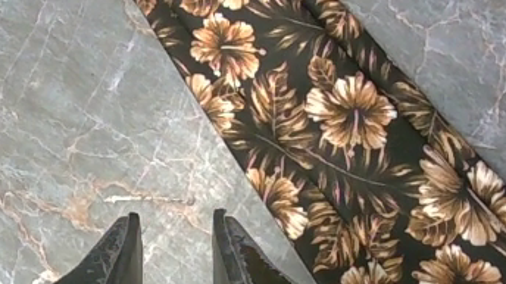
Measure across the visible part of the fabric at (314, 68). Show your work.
Real size ≈ 5.6 cm
Edge pixels: (229, 147), (362, 26)
Size in the image = √((362 − 229)² + (147 − 26)²) = 180 px
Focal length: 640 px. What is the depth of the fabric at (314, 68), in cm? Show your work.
Depth = focal length × real size ÷ size in the image = 640 × 5.6 ÷ 180 = 19.9 cm
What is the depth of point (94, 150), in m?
0.237
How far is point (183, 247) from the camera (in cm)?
22.1
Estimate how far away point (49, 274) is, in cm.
24.2
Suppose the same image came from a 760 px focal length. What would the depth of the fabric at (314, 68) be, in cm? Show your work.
Depth = focal length × real size ÷ size in the image = 760 × 5.6 ÷ 180 = 23.6 cm
